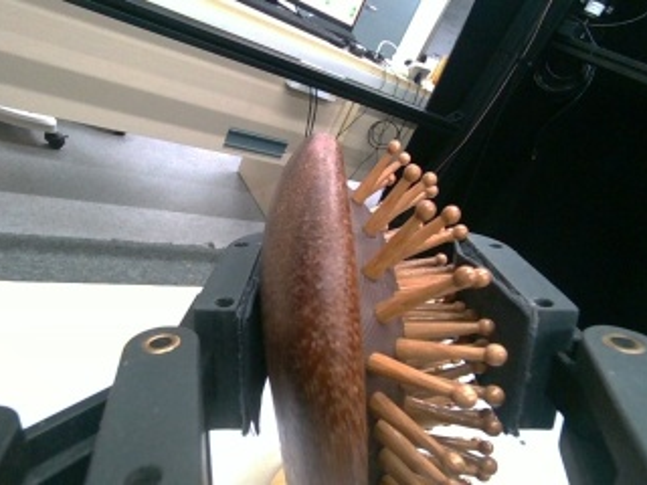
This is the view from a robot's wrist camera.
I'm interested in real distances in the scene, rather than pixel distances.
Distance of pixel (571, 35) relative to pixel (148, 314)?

I'd say 1300 mm.

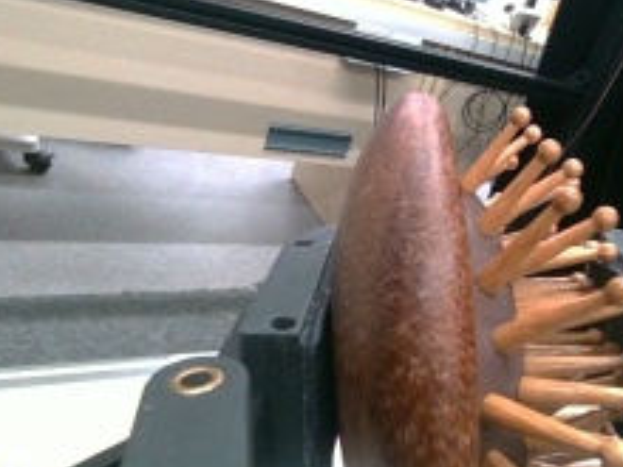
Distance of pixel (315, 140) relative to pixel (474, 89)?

I'd say 424 mm.

